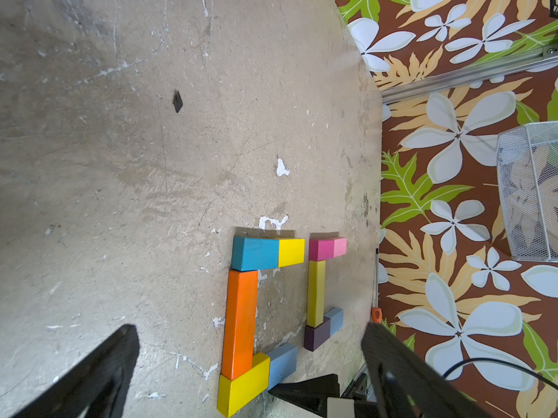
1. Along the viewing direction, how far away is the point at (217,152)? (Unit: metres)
0.209 metres
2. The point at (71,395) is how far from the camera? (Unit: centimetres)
5.8 centimetres
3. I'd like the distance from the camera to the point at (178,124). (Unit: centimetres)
17.5 centimetres
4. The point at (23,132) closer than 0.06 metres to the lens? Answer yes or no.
No
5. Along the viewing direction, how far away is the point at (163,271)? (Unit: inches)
6.6 inches
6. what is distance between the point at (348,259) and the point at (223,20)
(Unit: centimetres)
44.8 centimetres
